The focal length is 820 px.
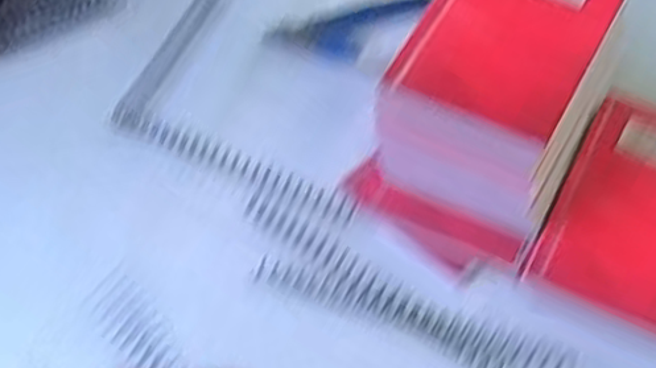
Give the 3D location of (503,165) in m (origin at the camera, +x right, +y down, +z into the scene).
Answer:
(0.085, -0.009, 0.416)

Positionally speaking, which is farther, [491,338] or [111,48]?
[111,48]

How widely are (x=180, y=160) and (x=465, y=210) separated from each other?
0.15m

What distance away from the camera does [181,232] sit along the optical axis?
42.2 centimetres

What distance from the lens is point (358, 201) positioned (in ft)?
1.40

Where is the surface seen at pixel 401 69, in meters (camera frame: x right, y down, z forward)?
(0.036, -0.056, 0.416)

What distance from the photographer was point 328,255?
0.41m

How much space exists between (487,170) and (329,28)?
15.3cm

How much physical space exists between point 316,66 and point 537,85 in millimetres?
134

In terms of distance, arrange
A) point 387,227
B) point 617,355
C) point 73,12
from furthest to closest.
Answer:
point 73,12
point 387,227
point 617,355

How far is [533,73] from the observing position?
0.42 metres

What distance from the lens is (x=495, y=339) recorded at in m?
0.39

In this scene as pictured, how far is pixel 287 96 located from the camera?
478mm

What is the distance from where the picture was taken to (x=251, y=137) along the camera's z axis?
0.46 meters

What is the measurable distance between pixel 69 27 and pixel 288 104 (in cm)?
15.6

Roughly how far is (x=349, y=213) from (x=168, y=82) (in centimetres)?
14.4

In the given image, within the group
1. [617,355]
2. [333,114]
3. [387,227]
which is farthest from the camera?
[333,114]

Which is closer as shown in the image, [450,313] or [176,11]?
[450,313]

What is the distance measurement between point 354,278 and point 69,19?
0.847 ft

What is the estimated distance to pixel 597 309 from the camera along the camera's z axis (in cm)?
39.1

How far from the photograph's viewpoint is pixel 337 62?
19.55 inches

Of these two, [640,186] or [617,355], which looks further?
[640,186]

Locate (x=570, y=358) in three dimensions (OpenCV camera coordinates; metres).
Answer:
(0.109, 0.079, 0.380)
